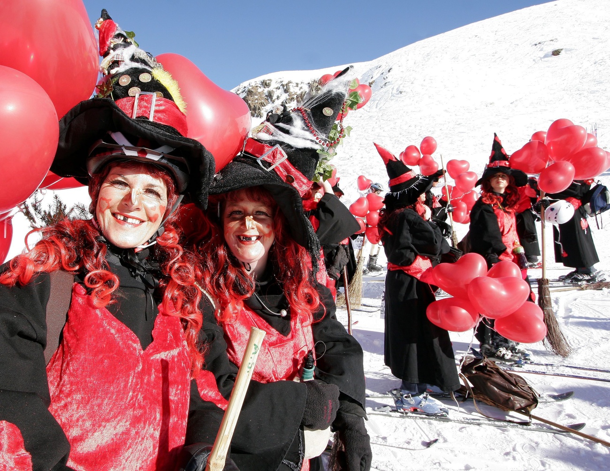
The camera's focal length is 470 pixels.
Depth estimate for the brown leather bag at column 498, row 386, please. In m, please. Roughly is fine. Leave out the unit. 3.1
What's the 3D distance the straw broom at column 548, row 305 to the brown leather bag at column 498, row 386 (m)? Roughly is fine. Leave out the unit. 1.3
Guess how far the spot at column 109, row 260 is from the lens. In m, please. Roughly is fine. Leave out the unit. 1.4
